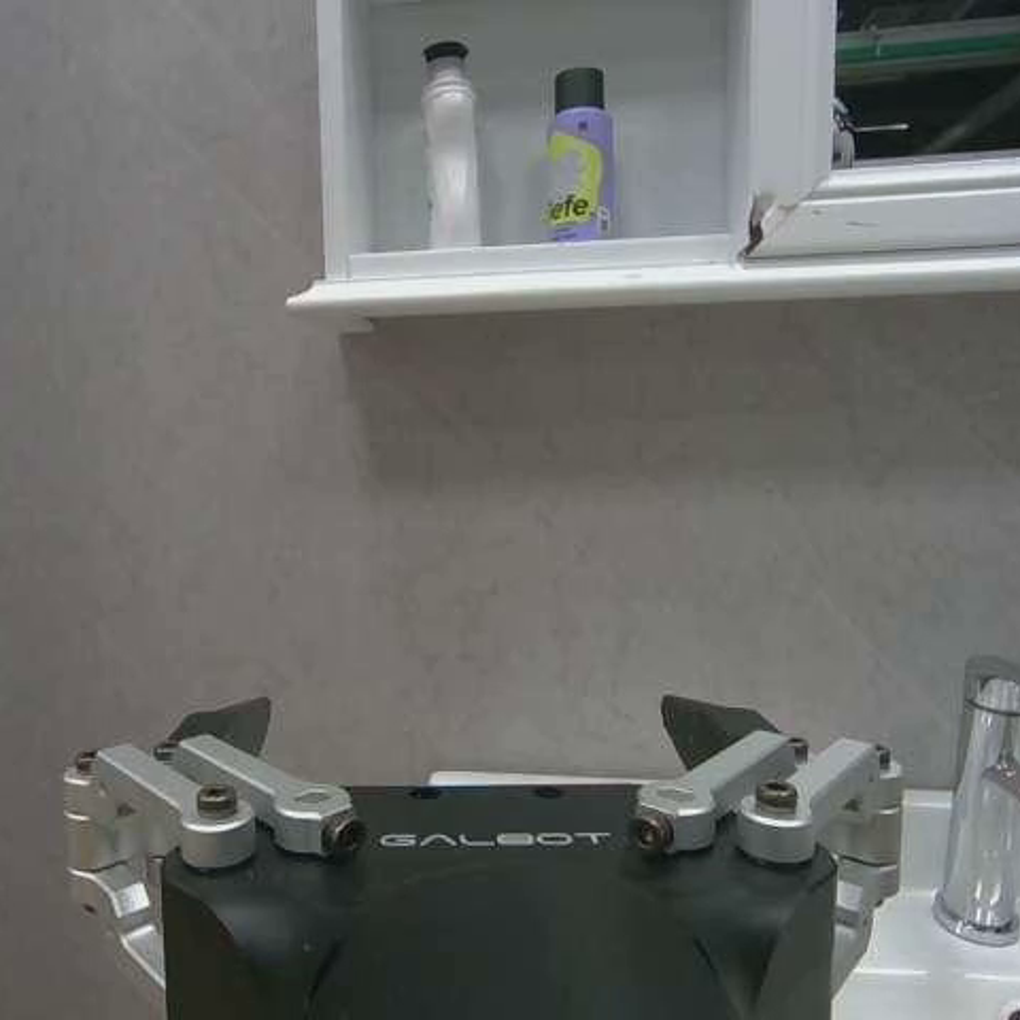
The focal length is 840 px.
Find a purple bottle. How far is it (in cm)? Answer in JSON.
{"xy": [583, 128], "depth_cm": 53.2}
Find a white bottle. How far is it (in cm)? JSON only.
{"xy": [447, 100], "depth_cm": 54.9}
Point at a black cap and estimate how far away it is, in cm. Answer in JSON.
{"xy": [579, 86], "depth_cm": 53.3}
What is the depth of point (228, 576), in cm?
68.5
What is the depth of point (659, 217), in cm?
63.5
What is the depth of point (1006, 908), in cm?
55.7
